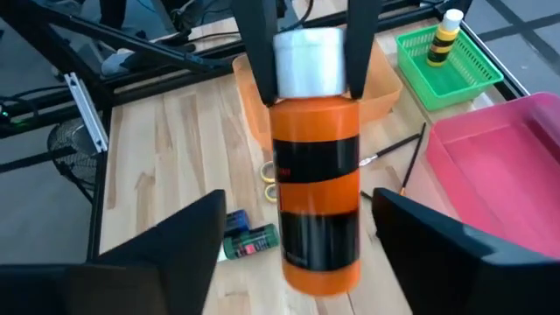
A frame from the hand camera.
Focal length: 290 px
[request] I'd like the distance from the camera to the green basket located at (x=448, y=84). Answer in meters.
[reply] 0.512 meters.
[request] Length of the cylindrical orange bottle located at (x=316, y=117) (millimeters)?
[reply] 96 millimeters.
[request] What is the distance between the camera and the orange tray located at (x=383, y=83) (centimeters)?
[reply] 50.6 centimeters.
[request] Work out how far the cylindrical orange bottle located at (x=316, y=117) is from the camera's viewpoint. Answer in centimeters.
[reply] 9.2 centimeters.
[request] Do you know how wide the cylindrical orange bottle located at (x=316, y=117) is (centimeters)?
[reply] 3.0 centimeters.
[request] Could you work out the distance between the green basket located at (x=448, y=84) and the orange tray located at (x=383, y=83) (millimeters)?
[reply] 120 millimeters.
